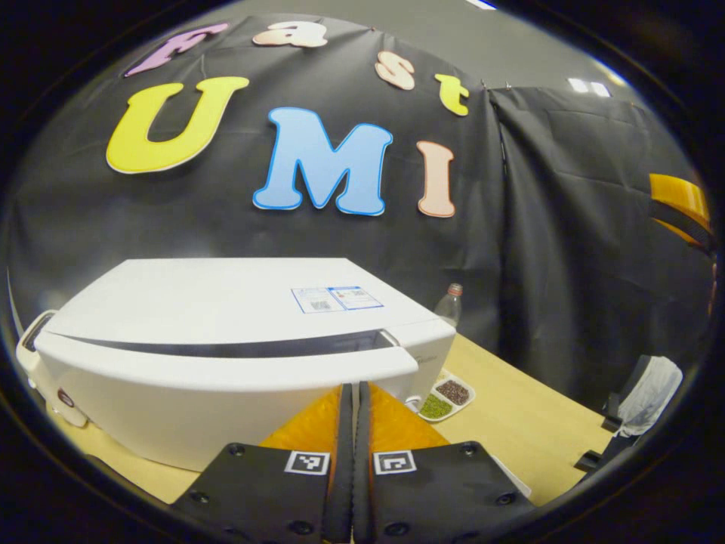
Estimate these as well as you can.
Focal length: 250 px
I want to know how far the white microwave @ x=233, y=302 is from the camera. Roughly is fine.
9 inches
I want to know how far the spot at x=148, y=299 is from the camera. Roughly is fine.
7 inches
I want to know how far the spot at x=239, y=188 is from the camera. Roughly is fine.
19 inches
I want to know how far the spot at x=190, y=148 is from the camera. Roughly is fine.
15 inches
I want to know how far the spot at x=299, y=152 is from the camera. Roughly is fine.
20 inches
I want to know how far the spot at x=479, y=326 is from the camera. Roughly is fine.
36 inches
